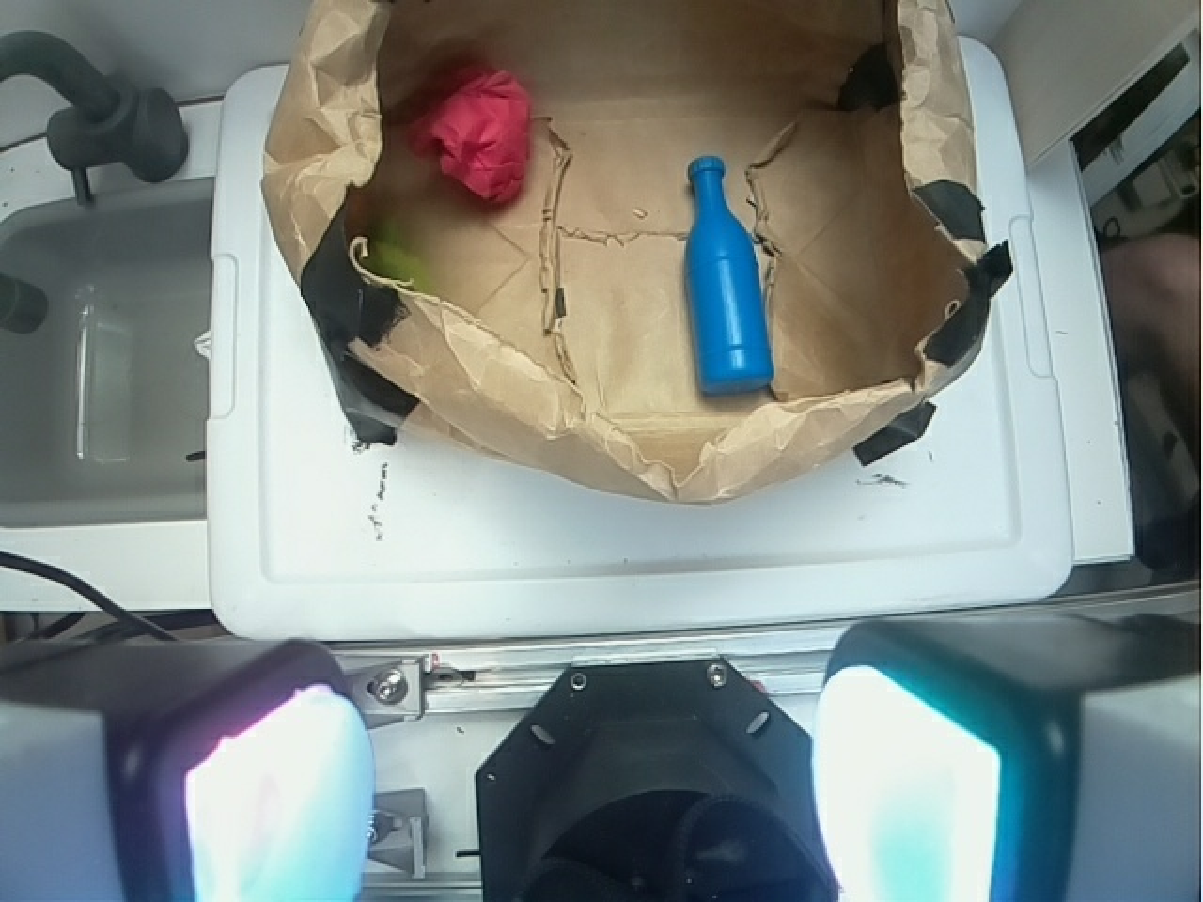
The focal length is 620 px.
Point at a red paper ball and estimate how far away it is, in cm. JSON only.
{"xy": [472, 128], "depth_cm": 25.9}
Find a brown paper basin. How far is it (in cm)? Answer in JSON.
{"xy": [623, 442], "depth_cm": 16.3}
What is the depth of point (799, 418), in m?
0.17
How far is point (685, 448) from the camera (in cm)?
27.8
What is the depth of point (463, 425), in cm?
19.0
